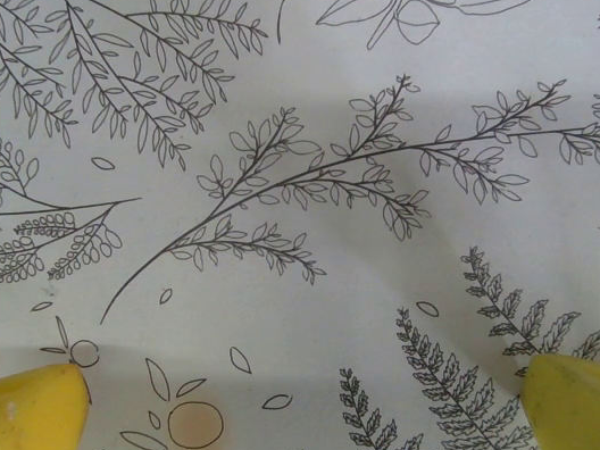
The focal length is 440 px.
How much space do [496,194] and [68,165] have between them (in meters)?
0.097

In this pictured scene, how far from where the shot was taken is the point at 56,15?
10.2 cm

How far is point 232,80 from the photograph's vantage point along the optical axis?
0.099 m

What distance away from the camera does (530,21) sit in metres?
0.095

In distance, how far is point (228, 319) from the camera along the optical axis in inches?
3.91

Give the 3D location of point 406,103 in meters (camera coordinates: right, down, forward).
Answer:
(0.023, -0.026, 0.096)

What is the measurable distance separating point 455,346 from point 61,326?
0.089m

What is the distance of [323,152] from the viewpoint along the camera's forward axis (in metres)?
0.098

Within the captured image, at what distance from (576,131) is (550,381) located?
0.171 feet

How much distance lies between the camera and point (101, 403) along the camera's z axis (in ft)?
0.333

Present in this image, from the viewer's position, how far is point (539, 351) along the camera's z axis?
9.4cm

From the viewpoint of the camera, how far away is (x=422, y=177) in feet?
0.316

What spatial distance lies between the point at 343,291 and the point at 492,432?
0.144 ft

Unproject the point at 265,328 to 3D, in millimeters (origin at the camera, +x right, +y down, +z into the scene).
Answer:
(-8, 23, 99)

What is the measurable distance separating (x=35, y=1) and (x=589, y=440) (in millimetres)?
146

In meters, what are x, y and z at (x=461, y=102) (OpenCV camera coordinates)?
(0.035, -0.026, 0.096)

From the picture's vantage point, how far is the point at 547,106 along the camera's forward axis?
3.71 inches
